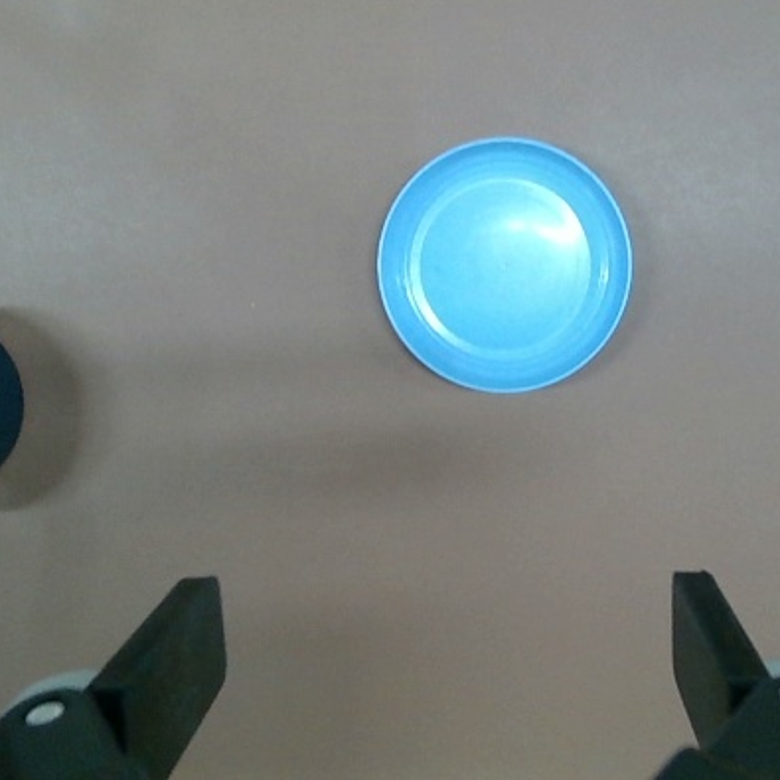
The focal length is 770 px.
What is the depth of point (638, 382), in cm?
61.8
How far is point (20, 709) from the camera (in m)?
0.10
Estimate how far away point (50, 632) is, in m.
0.66
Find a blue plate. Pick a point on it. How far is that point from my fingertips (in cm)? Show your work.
Where the fingertips would meet: pixel (448, 587), depth ≈ 16.4 cm
Blue plate: pixel (504, 241), depth ≈ 60.7 cm
Ahead = object depth - fingertip depth = 60.7 - 16.4 = 44.3 cm
Right of the fingertips ≈ 1.6 cm
Down from the fingertips ≈ -11.3 cm
Straight-line distance = √(ahead² + right² + down²) = √(44.3² + 1.6² + (-11.3)²) = 45.7 cm
